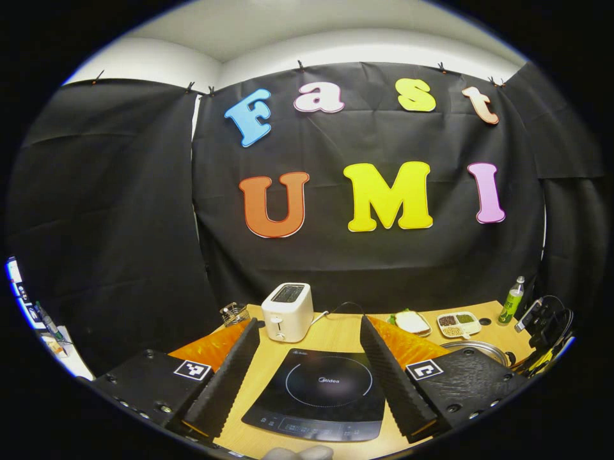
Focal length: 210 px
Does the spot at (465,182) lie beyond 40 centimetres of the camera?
Yes.

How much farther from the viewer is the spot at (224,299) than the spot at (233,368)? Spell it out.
Eighty-four centimetres.

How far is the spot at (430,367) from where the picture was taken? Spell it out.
Six centimetres.

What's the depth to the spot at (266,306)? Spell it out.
Fifty-three centimetres.

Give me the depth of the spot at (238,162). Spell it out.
Eighty-three centimetres.

